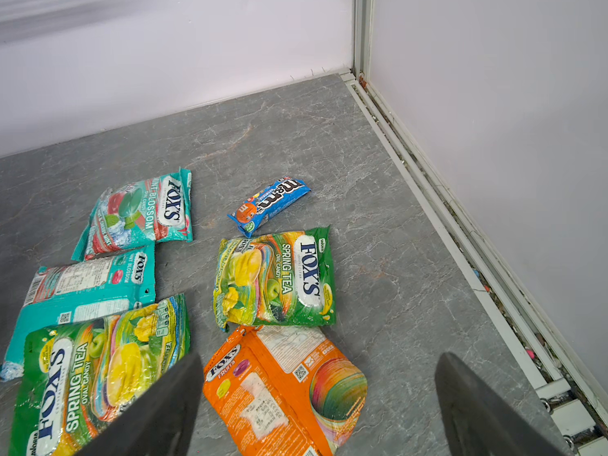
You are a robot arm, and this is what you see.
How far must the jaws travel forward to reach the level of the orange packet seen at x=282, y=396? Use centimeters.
9.3
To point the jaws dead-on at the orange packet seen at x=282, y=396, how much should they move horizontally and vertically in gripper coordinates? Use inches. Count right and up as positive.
[-1.2, -6.6]
